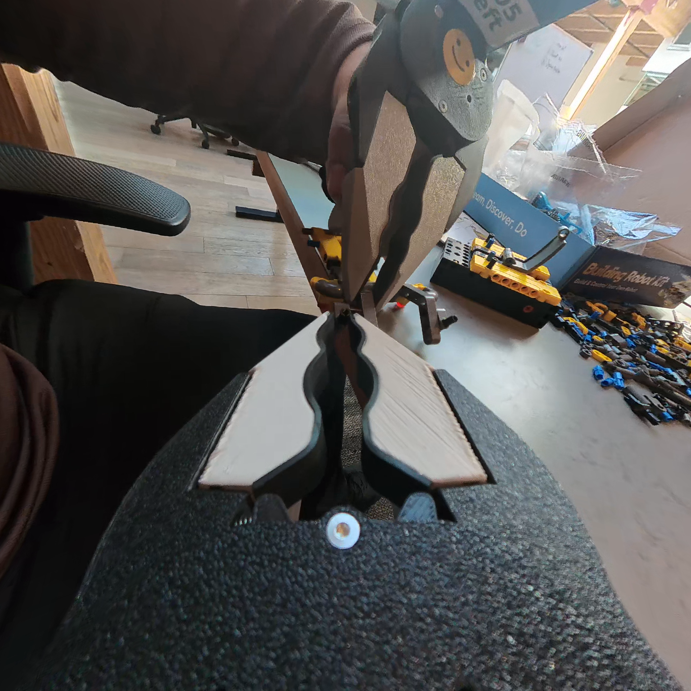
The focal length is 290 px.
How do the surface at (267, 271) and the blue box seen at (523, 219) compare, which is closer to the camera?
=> The blue box seen at (523, 219).
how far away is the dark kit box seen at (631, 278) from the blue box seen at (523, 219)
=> 13.2 cm.
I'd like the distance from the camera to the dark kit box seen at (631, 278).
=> 32.3 cm.
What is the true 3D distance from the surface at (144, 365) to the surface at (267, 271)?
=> 123.5 cm.
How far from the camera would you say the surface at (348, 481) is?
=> 12.0 cm.
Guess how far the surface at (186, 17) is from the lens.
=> 17.2 cm.
